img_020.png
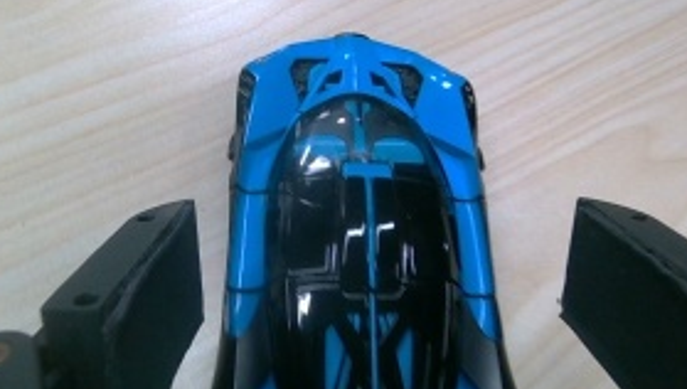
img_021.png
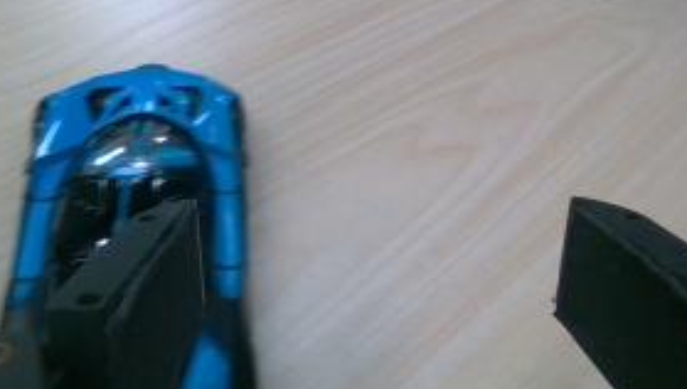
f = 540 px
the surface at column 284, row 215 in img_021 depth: 7.4 in
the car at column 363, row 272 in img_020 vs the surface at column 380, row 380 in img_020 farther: the car at column 363, row 272 in img_020
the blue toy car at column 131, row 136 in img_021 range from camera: 6.5 in
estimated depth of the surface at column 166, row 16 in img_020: 7.4 in
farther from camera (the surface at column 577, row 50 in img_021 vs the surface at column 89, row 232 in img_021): the surface at column 577, row 50 in img_021
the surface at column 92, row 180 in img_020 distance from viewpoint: 6.1 in
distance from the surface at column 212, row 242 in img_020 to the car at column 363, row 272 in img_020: 2.1 in
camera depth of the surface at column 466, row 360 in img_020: 4.4 in
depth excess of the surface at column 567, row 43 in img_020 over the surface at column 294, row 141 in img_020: 2.6 in
